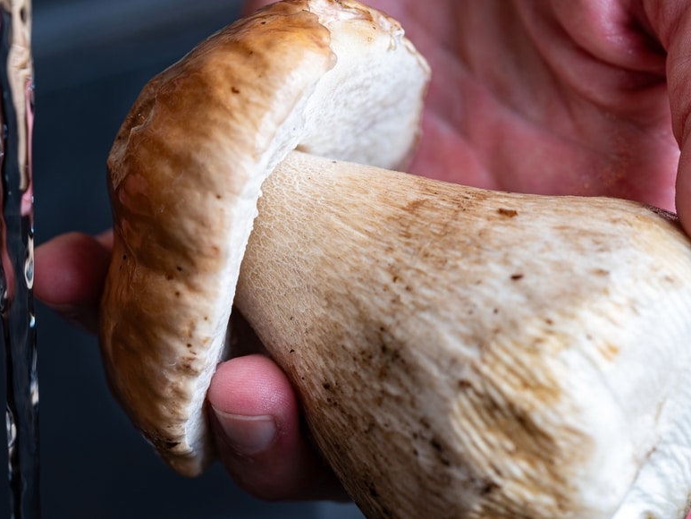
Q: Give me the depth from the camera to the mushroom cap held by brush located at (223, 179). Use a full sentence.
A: The range from the camera to the mushroom cap held by brush located at (223, 179) is 20.5 centimeters.
